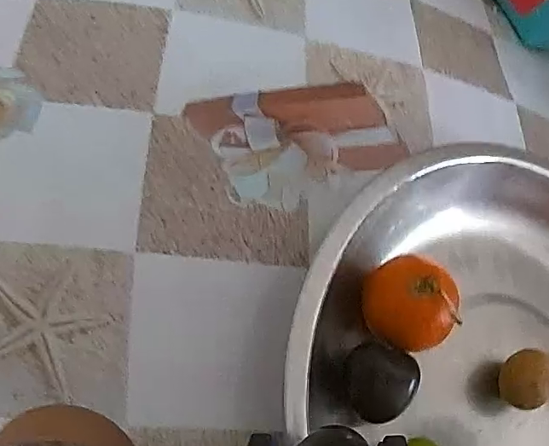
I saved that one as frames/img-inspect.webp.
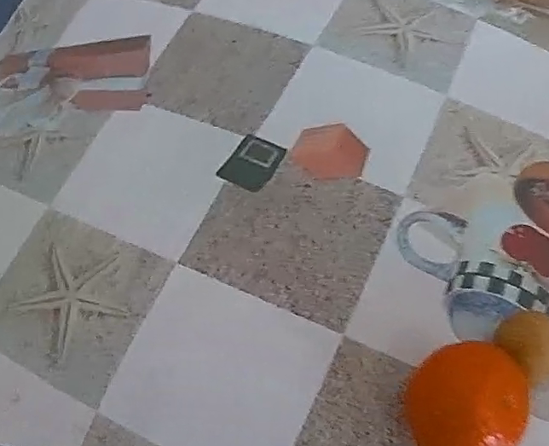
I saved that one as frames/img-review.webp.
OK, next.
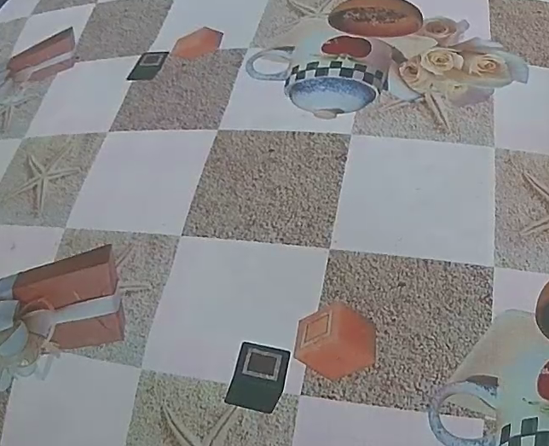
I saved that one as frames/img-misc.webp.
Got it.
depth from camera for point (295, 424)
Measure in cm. 17.6
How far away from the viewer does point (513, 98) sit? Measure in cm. 23.5
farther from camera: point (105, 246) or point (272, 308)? point (105, 246)
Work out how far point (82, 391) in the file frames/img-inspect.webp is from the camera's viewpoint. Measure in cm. 15.9
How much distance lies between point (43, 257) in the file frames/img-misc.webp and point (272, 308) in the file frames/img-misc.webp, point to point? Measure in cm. 12.3
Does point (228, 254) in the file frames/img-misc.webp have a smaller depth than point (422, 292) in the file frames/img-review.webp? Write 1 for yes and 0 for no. 0
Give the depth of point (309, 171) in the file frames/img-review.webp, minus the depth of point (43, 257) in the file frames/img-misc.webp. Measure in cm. -3.5
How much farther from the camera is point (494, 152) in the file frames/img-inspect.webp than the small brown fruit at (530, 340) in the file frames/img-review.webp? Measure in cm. 6.4
